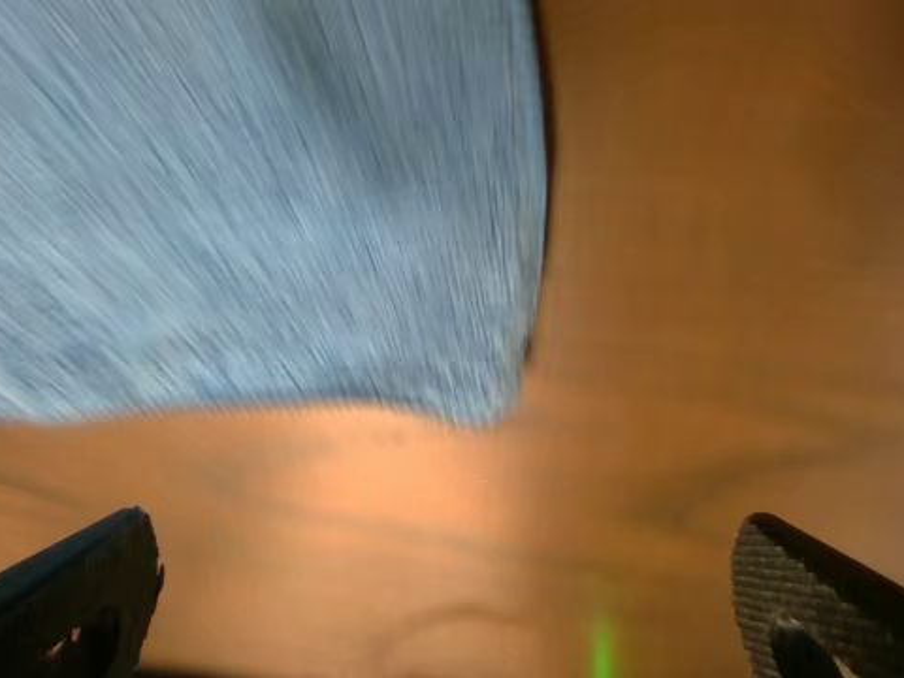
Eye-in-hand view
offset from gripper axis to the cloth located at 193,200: left: 5.3 centimetres, up: 4.3 centimetres
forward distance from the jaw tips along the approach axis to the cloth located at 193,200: 6.0 centimetres
